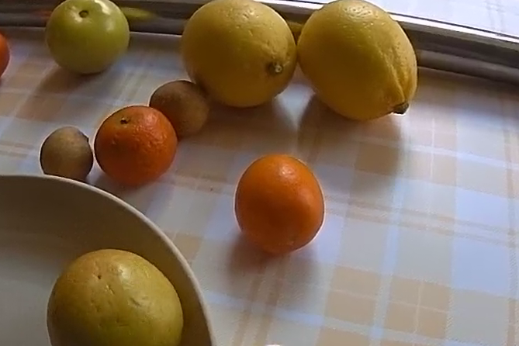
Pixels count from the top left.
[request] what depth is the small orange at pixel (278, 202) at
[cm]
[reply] 22.1 centimetres
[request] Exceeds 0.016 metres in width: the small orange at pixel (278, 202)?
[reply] yes
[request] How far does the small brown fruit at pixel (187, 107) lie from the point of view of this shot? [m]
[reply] 0.274 metres
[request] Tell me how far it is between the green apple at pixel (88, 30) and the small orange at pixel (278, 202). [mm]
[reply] 157 millimetres
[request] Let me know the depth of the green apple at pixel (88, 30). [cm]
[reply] 30.6 centimetres
